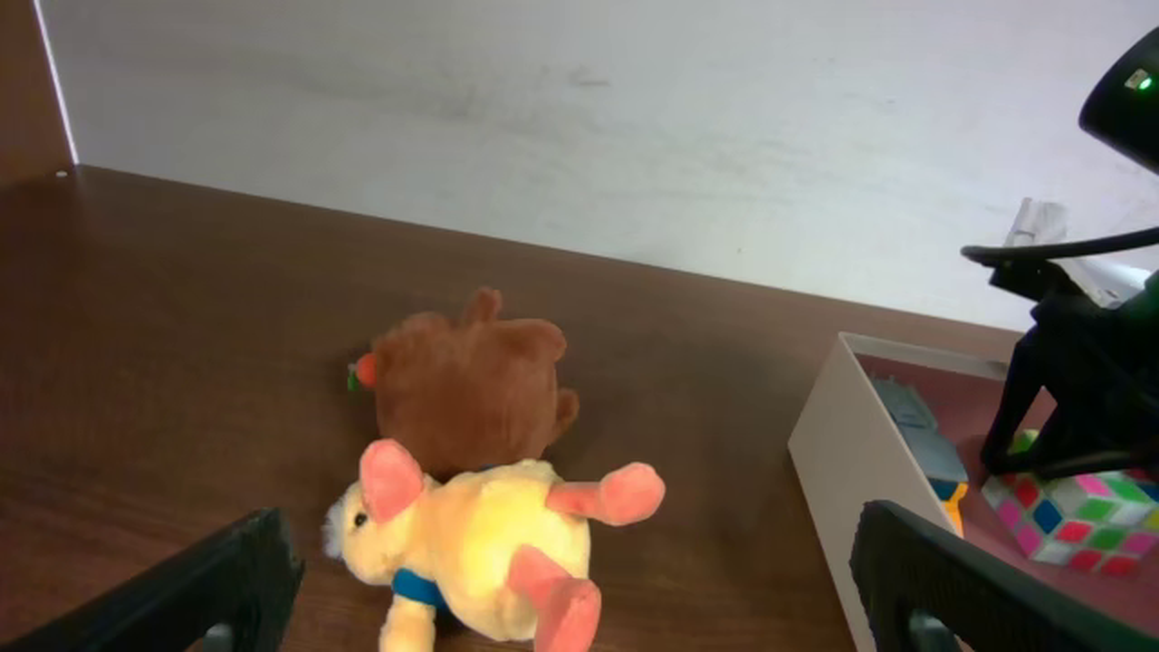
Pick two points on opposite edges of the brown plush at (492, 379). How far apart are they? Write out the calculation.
Physical size ≈ 10.1 cm
Edge pixels: (379, 424), (561, 352)
Size in the image = √((561 − 379)² + (424 − 352)²) = 196 px
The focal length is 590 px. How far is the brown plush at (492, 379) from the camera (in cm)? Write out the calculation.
Depth = focal length × physical size ÷ size in the image = 590 × 10.1 ÷ 196 = 30.4 cm
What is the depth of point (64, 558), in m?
0.25
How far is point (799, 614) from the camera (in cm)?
28.7
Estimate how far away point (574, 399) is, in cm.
35.1
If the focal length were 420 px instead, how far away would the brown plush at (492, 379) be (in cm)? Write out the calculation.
Depth = focal length × physical size ÷ size in the image = 420 × 10.1 ÷ 196 = 21.6 cm
